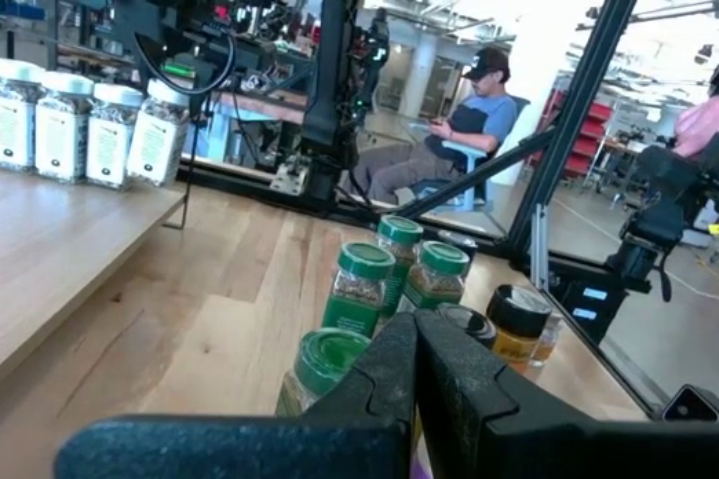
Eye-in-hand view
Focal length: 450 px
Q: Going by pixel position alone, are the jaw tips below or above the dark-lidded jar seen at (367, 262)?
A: below
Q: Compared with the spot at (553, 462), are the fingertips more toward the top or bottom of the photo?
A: top
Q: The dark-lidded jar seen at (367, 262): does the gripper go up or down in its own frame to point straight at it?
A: down
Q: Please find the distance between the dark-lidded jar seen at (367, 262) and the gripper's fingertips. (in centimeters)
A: 23.6
